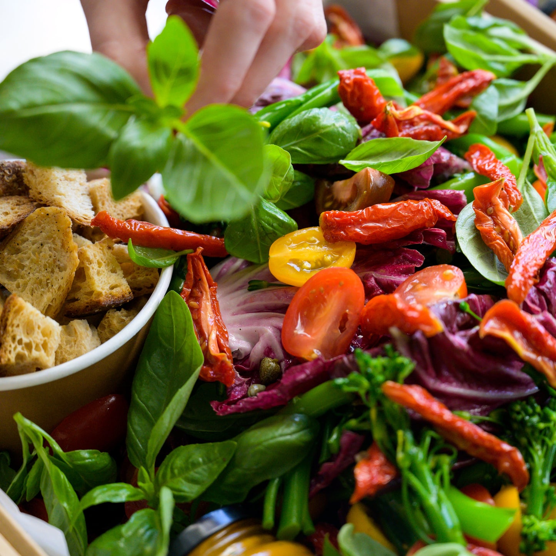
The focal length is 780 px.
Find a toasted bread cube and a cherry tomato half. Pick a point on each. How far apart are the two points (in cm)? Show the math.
Toasted bread cube: pixel (97, 282), depth: about 25.9 cm
Cherry tomato half: pixel (324, 314), depth: about 25.0 cm
Gap across the image: about 7.6 cm
Depth gap = 25.9 - 25.0 = 0.9 cm
Total distance = sqrt(gap across the image^2 + depth gap^2) = sqrt(7.6^2 + 0.9^2) = 7.7 cm
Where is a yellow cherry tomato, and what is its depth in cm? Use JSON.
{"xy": [307, 256], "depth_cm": 26.7}
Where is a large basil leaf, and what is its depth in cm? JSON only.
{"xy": [163, 379], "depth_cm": 25.6}
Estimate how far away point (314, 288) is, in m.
0.254
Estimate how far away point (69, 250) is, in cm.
26.0
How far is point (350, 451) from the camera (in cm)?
22.8
